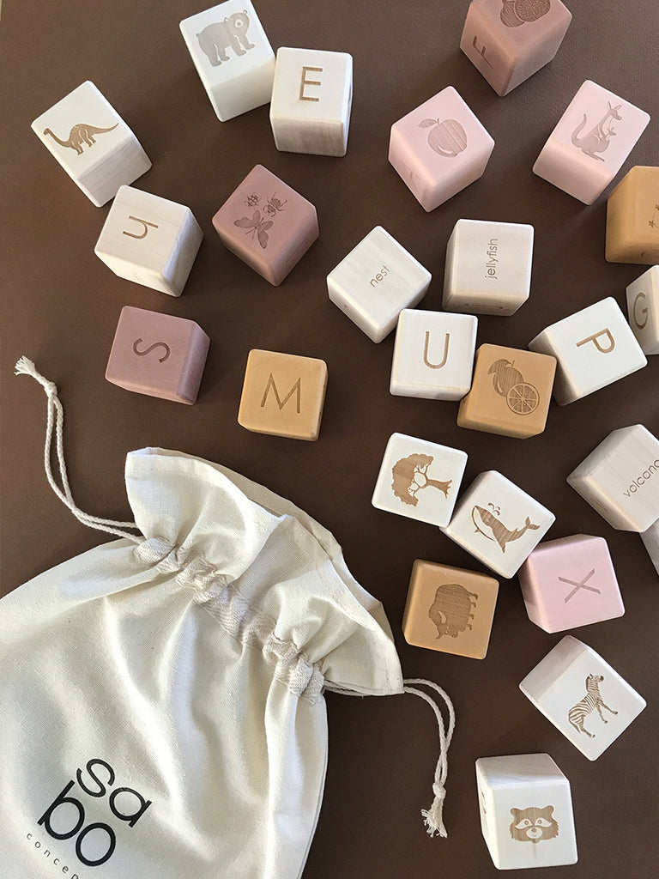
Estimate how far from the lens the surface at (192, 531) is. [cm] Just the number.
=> 39.2
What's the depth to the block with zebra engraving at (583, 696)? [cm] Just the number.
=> 38.8
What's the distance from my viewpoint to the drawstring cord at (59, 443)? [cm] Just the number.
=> 41.7
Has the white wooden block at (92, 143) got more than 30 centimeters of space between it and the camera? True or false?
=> true
